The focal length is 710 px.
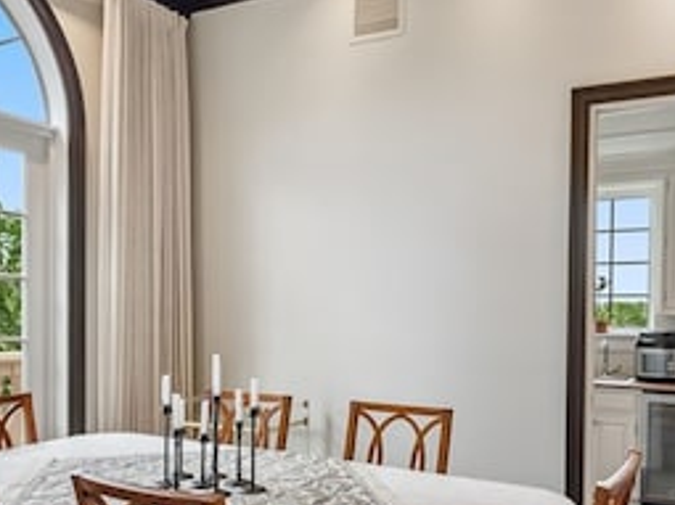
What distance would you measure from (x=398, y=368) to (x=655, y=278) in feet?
7.67

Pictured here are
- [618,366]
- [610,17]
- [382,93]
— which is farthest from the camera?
[618,366]

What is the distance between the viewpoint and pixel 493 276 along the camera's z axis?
11.8 ft

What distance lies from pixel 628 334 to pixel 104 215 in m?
3.73

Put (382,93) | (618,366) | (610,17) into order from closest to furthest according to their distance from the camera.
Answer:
1. (610,17)
2. (382,93)
3. (618,366)

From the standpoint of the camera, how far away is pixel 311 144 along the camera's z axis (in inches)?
169

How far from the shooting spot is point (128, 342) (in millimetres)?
4213

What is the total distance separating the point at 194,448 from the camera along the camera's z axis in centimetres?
299

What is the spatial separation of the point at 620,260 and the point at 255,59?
302cm

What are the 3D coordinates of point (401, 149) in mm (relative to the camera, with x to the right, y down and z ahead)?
(369, -554, 3940)

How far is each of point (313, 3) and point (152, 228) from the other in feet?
5.34

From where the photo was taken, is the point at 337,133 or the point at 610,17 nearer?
the point at 610,17

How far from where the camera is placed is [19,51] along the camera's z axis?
4.22m

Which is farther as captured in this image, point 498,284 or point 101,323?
point 101,323

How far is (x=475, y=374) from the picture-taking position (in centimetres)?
362

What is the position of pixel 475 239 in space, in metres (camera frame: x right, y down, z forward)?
(0.73, -0.06, 3.66)

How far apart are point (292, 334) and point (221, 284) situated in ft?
2.08

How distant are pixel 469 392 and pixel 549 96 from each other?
155cm

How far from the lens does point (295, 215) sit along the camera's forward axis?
4.32m

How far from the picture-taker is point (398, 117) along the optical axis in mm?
3965

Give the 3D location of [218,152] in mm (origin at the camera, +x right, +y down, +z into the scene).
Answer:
(-723, -618, 4677)

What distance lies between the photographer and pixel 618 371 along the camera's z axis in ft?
16.9

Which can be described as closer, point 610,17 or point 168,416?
point 168,416
